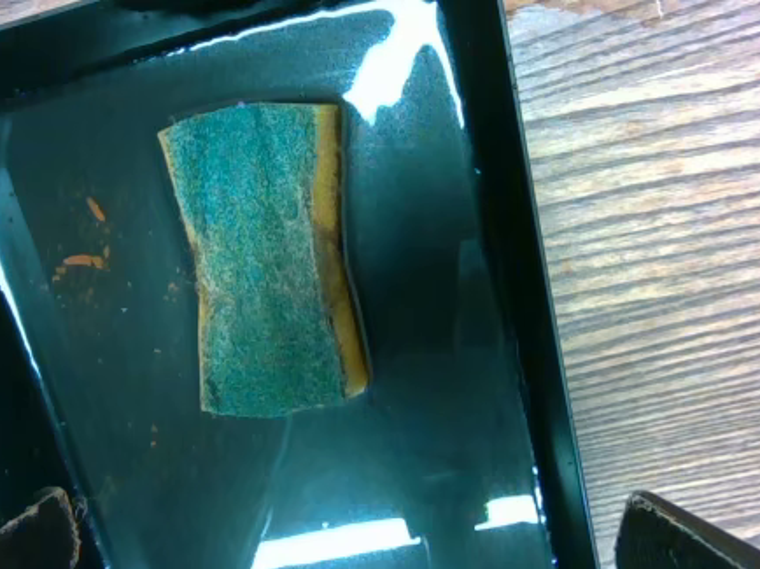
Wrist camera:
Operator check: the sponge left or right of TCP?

left

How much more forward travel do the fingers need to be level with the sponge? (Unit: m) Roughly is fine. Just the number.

0.09

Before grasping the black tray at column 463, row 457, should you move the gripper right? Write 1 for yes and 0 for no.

1

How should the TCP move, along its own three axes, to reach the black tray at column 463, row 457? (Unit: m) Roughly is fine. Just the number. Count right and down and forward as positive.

(0.04, 0.07, 0.10)

